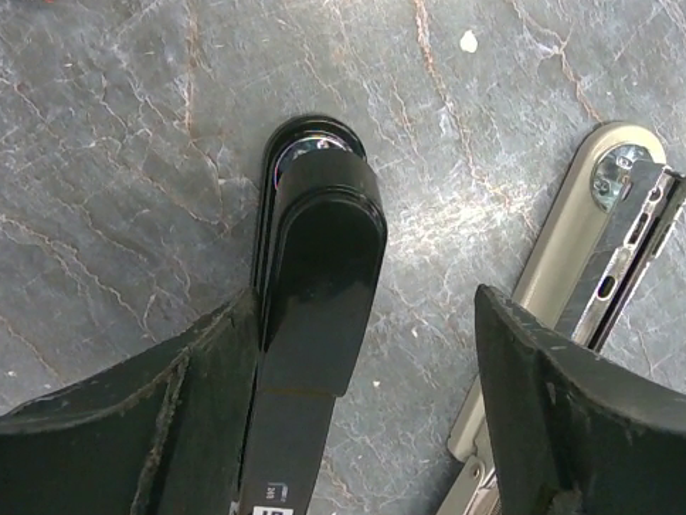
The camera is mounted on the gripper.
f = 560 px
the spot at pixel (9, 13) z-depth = 17.6cm.
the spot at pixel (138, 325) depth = 20.8cm.
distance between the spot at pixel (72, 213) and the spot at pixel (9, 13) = 6.5cm.
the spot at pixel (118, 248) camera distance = 20.0cm.
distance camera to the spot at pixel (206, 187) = 19.8cm.
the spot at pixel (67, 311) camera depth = 20.4cm.
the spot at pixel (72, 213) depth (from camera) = 19.5cm.
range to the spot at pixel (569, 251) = 21.2cm.
